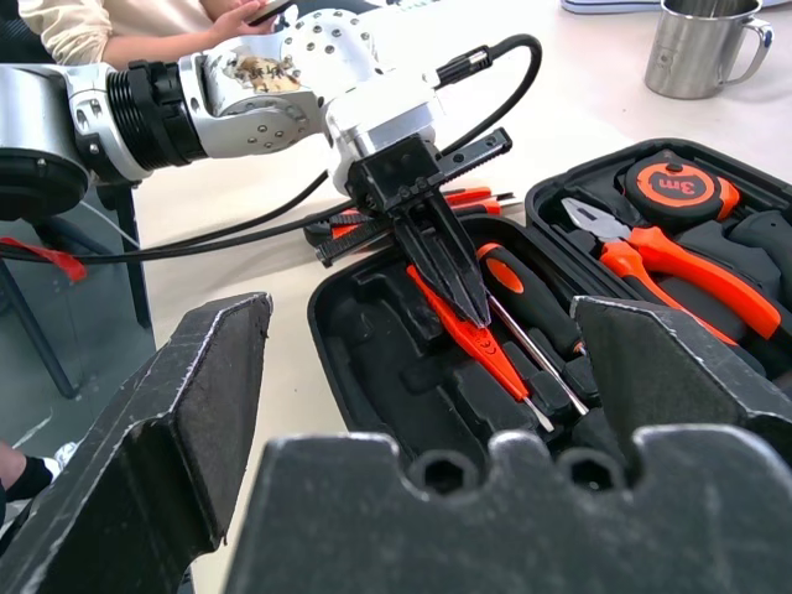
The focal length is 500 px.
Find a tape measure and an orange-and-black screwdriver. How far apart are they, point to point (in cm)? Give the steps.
Tape measure: at (675, 194), depth ≈ 30.7 cm
Orange-and-black screwdriver: at (477, 340), depth ≈ 25.5 cm
Difference in the image plane ≈ 15.7 cm
Depth difference = 30.7 - 25.5 = 5.2 cm
Total distance = sqrt(difference in the image plane^2 + depth difference^2) = sqrt(15.7^2 + 5.2^2) = 16.5 cm
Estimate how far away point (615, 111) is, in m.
0.442
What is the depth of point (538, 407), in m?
0.227
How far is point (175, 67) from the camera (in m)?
0.279
